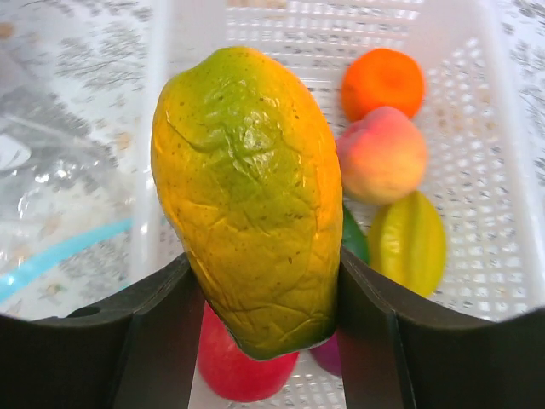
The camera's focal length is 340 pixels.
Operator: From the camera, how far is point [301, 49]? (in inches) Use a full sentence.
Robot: The distance from the camera to point [301, 49] is 14.0 in.
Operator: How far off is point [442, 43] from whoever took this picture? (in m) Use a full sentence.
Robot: Point [442, 43] appears at a camera distance of 0.308 m.
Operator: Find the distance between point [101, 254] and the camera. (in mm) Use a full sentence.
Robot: The camera sees point [101, 254] at a depth of 288 mm.
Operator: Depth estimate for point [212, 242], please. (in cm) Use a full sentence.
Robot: Point [212, 242] appears at a camera distance of 10.2 cm.
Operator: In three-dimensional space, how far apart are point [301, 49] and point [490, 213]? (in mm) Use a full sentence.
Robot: The straight-line distance between point [301, 49] and point [490, 213] is 258 mm.
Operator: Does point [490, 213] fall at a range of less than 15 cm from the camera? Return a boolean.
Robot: false
